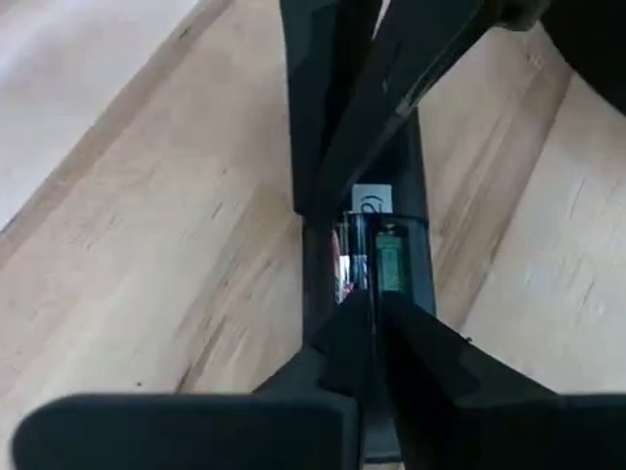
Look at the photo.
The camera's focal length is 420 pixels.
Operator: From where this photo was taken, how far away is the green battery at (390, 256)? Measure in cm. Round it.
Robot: It's 12 cm away.
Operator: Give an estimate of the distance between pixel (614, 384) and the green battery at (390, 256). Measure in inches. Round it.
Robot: That's roughly 3 in.
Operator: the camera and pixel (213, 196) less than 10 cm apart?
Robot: no
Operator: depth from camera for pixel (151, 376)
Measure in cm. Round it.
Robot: 13 cm.
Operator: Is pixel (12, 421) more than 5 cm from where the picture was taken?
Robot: yes
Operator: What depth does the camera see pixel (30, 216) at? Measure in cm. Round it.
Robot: 15 cm, roughly.
